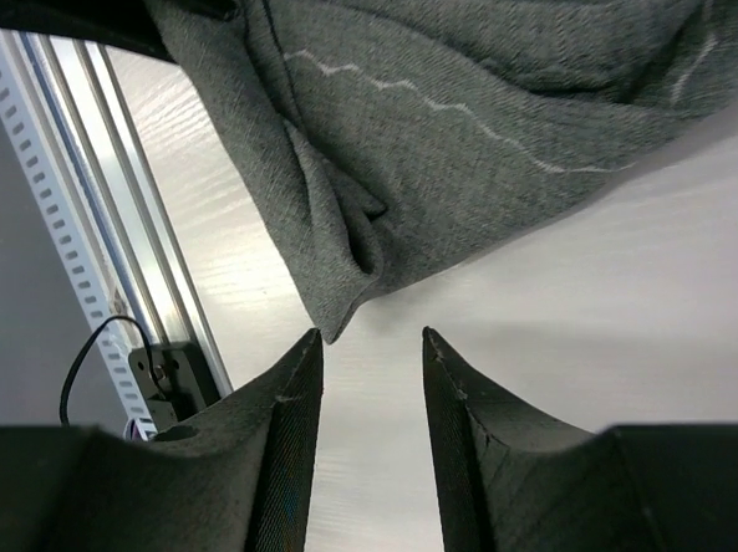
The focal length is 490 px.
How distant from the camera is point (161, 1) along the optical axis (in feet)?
0.593

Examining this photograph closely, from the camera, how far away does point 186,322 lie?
29.2 centimetres

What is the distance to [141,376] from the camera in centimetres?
32.2

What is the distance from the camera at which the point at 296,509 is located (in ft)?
0.326

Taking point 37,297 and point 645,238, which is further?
point 37,297

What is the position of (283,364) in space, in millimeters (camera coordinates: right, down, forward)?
(-21, 22, 120)

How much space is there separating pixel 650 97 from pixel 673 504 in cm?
13.0

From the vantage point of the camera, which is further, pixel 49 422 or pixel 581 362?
pixel 49 422

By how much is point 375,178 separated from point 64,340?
32.6cm

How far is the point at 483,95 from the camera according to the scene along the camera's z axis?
148 mm

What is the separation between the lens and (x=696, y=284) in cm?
14.4

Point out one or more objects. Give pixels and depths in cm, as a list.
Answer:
- cloth [335,322]: 18.4 cm

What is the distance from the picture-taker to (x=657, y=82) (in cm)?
12.8

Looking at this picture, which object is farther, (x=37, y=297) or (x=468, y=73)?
(x=37, y=297)

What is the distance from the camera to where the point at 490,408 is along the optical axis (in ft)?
0.298

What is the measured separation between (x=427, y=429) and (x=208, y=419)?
0.150 m

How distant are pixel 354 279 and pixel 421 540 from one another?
15.6 centimetres

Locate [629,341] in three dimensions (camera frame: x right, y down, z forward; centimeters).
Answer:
(8.7, 2.2, 16.0)
